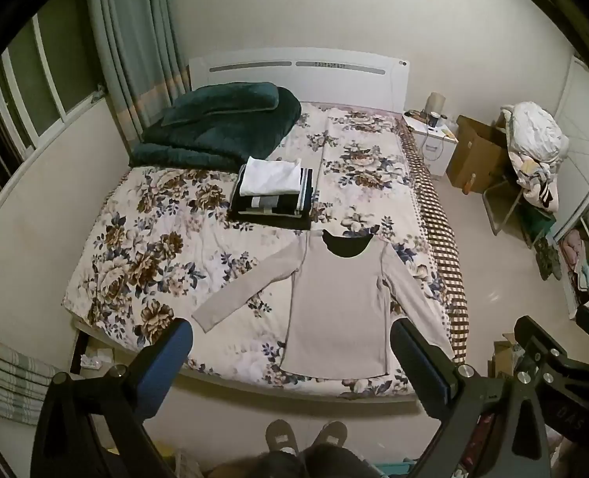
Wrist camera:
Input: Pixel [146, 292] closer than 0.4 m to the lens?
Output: Nope.
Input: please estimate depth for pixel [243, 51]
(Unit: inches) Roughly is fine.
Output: ~55 in.
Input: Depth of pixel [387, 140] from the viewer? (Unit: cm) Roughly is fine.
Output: ~126 cm.
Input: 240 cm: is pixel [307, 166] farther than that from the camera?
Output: Nope.
